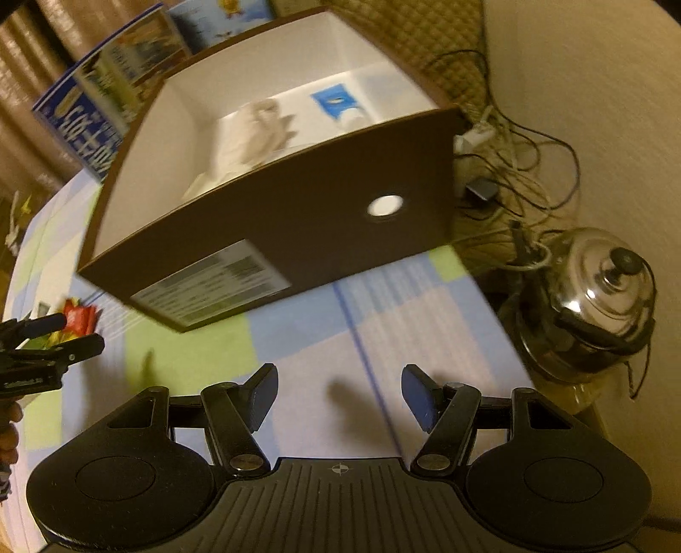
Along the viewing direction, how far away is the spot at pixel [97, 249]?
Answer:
180 mm
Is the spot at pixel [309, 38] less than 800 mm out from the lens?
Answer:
yes
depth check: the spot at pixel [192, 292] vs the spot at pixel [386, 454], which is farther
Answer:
the spot at pixel [192, 292]
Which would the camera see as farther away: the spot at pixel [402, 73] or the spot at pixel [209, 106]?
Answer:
the spot at pixel [209, 106]
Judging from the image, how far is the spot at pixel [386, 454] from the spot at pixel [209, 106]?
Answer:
485 mm
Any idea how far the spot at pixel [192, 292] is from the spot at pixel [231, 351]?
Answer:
59 mm
